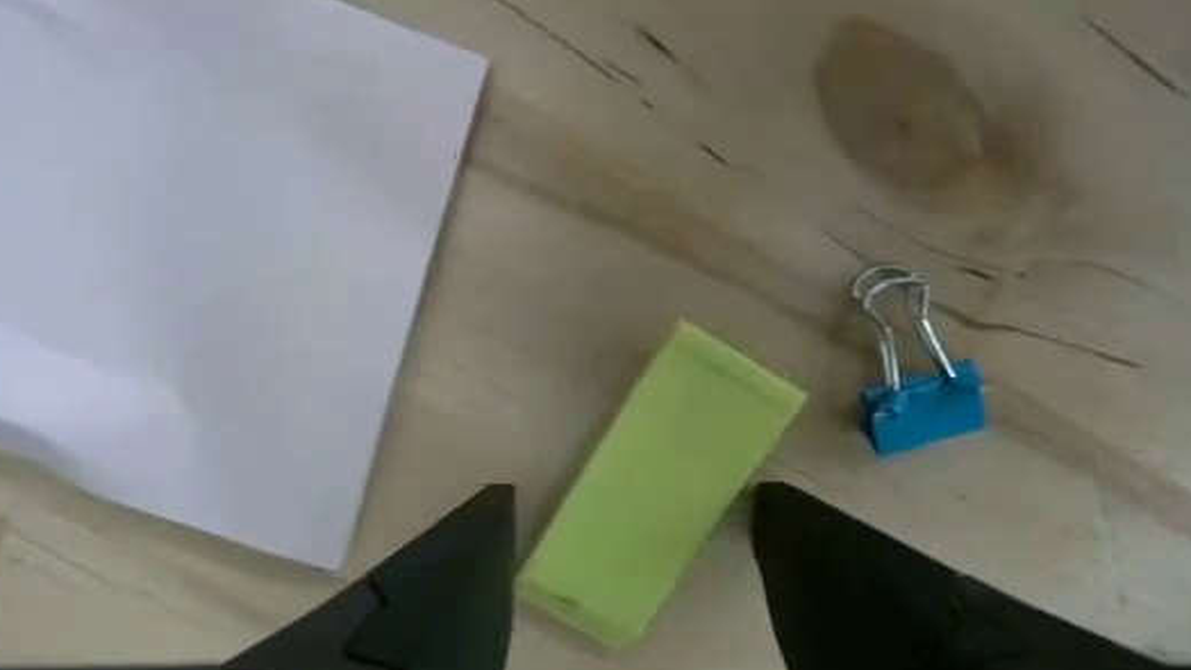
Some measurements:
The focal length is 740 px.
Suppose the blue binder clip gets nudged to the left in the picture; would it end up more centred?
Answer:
yes
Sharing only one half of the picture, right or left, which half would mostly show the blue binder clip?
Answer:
right
